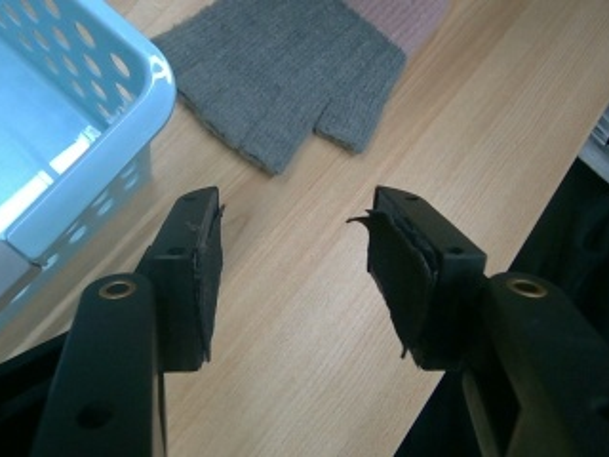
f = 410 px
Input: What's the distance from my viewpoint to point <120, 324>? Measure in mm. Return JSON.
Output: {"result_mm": 63}
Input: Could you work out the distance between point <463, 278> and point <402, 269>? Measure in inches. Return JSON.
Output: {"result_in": 0.6}
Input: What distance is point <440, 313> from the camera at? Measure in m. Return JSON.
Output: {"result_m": 0.084}
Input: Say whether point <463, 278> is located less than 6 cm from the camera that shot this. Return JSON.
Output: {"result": false}
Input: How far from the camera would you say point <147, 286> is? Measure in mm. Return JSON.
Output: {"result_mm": 72}
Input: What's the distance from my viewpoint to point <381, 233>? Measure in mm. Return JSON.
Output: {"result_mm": 108}
